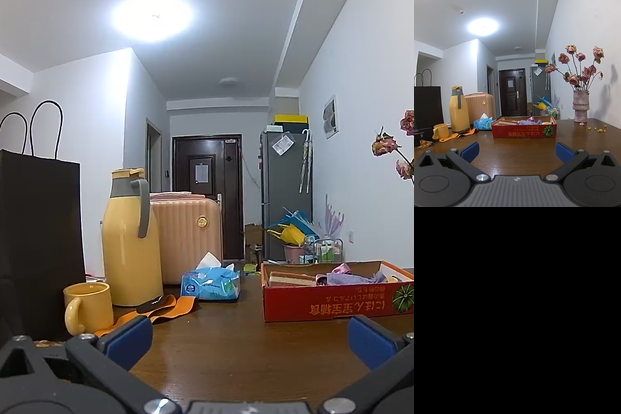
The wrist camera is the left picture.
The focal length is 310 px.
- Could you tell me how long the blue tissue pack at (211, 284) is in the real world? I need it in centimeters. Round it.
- Roughly 13 cm.
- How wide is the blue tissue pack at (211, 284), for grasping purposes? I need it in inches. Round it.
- It's about 3 in across.
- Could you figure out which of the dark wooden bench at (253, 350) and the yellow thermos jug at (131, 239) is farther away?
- The yellow thermos jug is the more distant one.
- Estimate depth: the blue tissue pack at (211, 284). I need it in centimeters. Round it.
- The blue tissue pack at (211, 284) sits about 69 cm away.
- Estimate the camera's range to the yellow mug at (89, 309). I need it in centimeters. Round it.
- The depth is 48 cm.
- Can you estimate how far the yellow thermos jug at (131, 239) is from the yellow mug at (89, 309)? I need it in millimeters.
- ~195 mm
